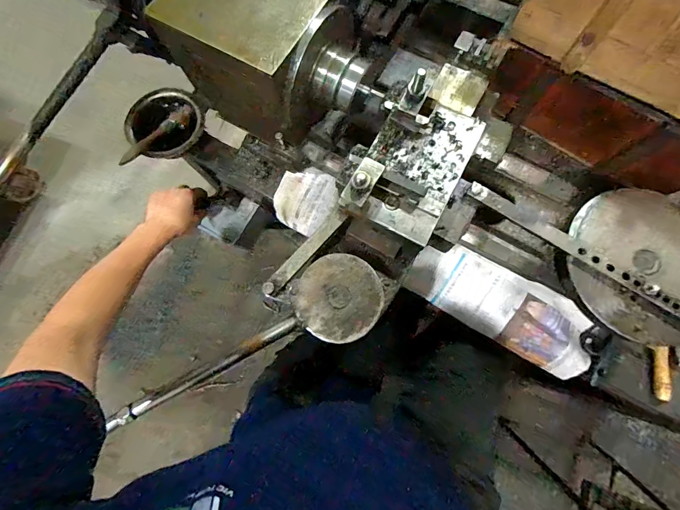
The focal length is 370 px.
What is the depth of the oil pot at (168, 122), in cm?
64.7
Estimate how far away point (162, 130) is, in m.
0.62
